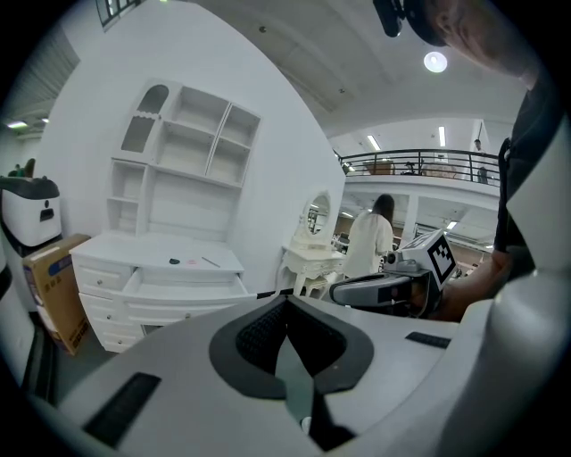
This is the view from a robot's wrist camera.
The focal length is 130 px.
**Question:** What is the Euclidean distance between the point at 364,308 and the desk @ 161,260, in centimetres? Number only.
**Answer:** 85

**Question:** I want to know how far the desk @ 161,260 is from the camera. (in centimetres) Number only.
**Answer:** 55

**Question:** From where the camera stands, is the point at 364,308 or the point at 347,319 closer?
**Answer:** point at 347,319

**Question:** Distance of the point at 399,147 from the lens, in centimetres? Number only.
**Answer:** 358

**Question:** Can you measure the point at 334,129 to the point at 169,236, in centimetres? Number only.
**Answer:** 557

